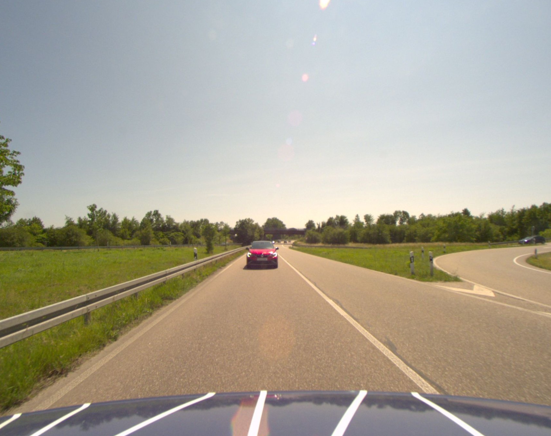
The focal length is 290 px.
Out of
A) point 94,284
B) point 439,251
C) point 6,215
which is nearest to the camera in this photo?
point 6,215

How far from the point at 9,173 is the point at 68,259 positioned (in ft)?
53.4

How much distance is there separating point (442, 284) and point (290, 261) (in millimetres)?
13191

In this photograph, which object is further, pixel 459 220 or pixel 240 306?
pixel 459 220

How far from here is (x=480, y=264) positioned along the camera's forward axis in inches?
822

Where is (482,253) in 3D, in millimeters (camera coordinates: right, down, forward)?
(21726, 3871, 31774)

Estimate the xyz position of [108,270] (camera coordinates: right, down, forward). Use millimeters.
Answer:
(-8855, 2794, 15041)

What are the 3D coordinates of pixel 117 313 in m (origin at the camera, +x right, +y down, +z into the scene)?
(-3.16, 1.91, 5.60)

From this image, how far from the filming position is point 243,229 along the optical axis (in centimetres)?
6284

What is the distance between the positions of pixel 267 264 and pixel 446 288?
8926 mm

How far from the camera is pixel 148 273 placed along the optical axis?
617 inches

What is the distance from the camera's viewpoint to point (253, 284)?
36.3ft

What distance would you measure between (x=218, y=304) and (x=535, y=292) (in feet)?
31.7

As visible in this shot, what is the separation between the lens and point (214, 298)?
8454mm

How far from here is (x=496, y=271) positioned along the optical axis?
16.0m

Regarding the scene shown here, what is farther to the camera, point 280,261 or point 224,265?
point 280,261

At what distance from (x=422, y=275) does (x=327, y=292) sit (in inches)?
221

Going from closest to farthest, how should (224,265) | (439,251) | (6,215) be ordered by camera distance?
(6,215) → (224,265) → (439,251)

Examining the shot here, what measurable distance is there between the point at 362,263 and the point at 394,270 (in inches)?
160

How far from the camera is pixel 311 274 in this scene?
14.2 m

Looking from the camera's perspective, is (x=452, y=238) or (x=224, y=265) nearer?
(x=224, y=265)

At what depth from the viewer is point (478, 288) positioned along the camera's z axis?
9.77 m

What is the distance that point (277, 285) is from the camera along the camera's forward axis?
35.6 ft
